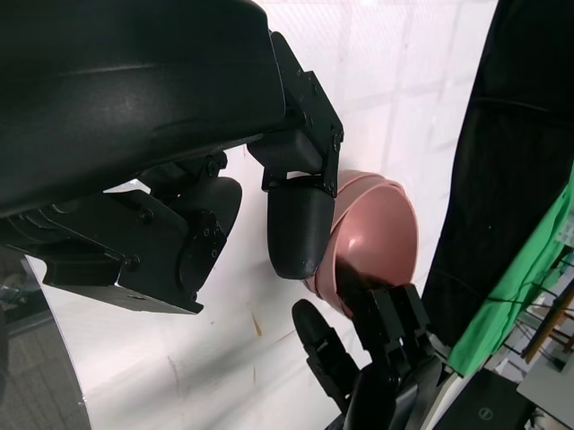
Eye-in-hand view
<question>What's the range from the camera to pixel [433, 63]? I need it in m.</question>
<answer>0.393 m</answer>
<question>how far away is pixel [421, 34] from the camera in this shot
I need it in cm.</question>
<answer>35.6 cm</answer>
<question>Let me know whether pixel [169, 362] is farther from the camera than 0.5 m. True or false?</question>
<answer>False</answer>
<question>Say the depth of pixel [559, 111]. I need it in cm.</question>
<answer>69.7 cm</answer>
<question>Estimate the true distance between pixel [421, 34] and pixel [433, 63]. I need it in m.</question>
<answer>0.048 m</answer>
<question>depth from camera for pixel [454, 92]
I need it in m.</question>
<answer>0.451 m</answer>
